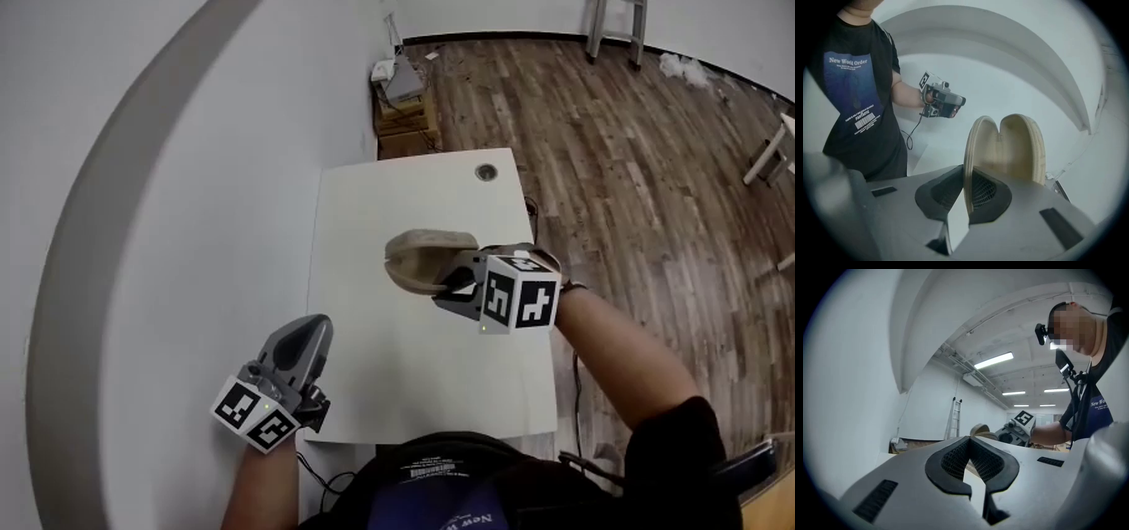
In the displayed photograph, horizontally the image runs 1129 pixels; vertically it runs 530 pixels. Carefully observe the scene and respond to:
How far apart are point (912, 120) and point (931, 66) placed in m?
0.361

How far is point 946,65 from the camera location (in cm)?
33.9

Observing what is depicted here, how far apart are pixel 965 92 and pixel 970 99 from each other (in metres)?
0.049

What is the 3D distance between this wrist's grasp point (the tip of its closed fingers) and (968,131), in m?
0.405

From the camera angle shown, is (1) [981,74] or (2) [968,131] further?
(2) [968,131]

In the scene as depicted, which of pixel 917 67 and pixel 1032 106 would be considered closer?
pixel 917 67

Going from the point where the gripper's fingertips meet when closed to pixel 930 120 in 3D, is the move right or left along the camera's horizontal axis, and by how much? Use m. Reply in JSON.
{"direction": "left", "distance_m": 0.221}

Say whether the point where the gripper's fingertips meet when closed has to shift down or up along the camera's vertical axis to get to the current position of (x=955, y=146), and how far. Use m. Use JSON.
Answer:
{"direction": "down", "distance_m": 0.073}

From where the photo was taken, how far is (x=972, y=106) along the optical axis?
0.449 meters

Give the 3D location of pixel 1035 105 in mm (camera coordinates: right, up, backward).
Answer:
(500, 175, -428)

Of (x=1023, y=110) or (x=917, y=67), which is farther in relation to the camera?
(x=1023, y=110)

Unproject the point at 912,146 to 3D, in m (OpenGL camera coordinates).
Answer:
(-0.412, -0.131, -0.515)

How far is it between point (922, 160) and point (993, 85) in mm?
635

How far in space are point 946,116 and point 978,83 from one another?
0.932ft

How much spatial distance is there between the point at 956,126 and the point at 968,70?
34.1cm

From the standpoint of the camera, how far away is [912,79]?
0.355 m

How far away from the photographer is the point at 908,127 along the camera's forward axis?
0.472 m

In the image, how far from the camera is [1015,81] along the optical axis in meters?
0.370

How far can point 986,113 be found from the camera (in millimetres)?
470

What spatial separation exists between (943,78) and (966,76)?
12.7 cm

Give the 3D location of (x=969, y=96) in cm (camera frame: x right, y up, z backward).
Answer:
(2.4, 19.3, -42.1)

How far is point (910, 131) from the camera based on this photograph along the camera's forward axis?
0.479 m

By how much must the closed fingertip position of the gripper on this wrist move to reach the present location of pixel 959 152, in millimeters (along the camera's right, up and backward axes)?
(-34, -101, -403)

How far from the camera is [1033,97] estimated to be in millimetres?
403

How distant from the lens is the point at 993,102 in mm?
438
